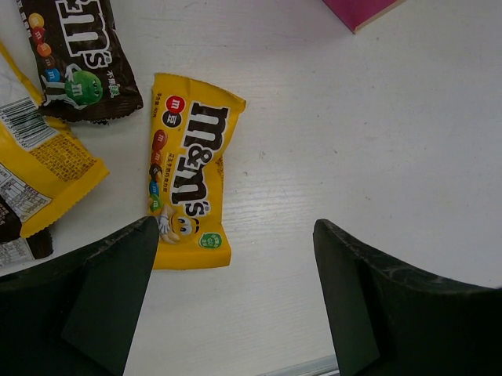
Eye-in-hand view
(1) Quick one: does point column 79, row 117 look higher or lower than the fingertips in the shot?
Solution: Higher.
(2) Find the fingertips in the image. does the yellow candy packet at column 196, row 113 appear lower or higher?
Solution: Higher.
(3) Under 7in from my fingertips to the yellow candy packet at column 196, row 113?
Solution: Yes.
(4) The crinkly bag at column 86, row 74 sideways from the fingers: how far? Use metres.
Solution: 0.088m left.
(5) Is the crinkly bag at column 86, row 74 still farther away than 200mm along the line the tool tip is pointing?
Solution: No.
